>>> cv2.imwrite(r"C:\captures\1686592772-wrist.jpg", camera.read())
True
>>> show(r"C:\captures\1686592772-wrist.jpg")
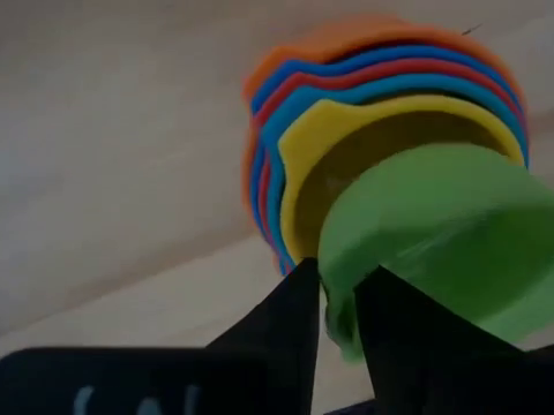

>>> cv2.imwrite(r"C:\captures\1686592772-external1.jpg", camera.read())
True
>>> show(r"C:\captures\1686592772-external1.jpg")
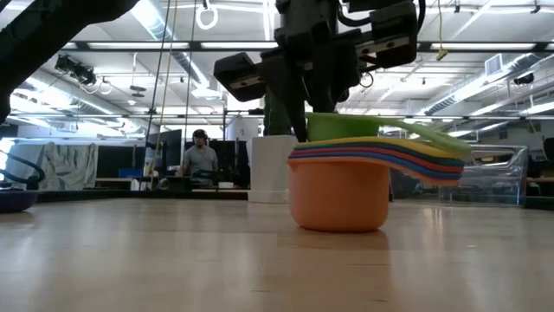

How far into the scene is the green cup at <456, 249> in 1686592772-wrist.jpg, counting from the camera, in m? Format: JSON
{"result_m": 0.110}

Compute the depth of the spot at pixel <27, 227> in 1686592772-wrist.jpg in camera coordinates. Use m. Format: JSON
{"result_m": 0.178}

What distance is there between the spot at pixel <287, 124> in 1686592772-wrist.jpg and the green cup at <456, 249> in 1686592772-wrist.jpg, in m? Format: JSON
{"result_m": 0.064}

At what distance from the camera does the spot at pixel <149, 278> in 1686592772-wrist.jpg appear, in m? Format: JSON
{"result_m": 0.202}

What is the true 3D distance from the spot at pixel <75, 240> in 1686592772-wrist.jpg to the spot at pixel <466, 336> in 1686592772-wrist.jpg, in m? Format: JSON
{"result_m": 0.178}

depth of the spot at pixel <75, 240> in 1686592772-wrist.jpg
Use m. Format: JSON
{"result_m": 0.184}

